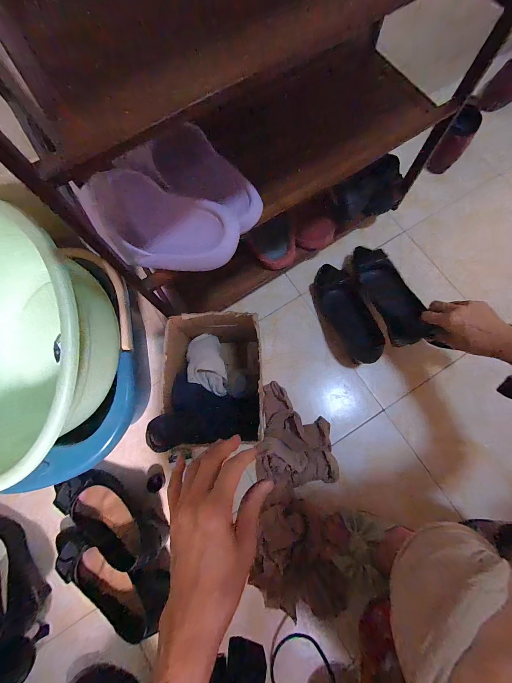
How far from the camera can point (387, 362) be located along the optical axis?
57.9 centimetres

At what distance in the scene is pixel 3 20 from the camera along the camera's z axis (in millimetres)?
279

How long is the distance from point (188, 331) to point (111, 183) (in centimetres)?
26.6

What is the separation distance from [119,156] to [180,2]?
0.214 metres

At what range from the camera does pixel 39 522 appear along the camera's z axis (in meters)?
0.502

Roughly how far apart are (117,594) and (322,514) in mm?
376

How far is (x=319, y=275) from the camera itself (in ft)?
2.011

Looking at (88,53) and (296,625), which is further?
(296,625)

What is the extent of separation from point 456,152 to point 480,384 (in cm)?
58.2

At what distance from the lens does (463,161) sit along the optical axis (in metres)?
0.706

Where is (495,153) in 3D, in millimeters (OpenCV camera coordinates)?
(608, -478, 701)

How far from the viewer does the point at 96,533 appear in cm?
49.4

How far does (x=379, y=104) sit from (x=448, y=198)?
1.279 ft

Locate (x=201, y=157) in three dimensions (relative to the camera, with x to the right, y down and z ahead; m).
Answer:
(-0.074, -0.250, 0.375)

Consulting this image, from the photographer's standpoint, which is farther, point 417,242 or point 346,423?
point 417,242

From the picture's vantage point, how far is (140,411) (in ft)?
1.860

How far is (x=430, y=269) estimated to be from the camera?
2.076ft

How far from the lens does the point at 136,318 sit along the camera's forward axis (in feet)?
1.946

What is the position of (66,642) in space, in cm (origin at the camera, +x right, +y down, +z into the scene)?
(-36.5, 57.9, 53.1)

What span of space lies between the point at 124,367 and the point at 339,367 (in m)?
0.412

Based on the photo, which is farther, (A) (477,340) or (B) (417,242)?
(B) (417,242)

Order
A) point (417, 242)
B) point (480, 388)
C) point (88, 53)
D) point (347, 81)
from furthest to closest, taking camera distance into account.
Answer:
point (417, 242) → point (480, 388) → point (347, 81) → point (88, 53)

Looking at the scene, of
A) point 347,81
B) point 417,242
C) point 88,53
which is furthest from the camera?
point 417,242
